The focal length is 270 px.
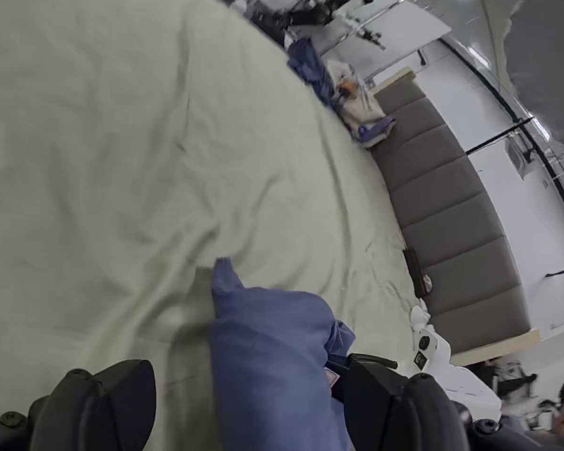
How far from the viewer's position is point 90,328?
11.5cm

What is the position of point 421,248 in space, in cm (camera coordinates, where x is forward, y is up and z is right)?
(86.1, -7.1, 48.6)

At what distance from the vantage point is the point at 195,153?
25.0 cm

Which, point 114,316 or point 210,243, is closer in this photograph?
point 114,316

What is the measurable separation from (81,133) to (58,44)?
0.427ft

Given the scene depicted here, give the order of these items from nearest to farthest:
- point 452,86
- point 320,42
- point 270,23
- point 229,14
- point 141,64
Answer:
point 141,64 → point 229,14 → point 270,23 → point 320,42 → point 452,86

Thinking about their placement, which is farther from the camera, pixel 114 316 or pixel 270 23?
pixel 270 23

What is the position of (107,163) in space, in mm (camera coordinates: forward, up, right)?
(167, 48, -127)

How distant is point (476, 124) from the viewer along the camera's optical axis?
605.6 cm

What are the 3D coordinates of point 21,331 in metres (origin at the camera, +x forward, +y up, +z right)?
(0.083, -0.051, -0.129)

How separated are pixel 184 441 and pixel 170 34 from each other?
0.492 meters

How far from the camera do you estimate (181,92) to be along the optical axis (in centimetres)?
27.8

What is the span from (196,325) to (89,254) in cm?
8.6

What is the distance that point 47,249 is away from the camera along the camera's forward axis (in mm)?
112

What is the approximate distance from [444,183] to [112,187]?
987mm

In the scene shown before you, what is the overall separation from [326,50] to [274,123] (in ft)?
11.150

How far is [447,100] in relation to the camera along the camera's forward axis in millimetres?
6662

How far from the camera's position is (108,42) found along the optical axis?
0.216 metres

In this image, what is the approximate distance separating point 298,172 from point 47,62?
1.185 feet

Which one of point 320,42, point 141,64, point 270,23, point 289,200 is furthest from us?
point 320,42

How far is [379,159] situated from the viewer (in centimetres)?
104.1

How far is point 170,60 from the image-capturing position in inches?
11.48

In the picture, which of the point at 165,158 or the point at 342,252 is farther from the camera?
the point at 342,252
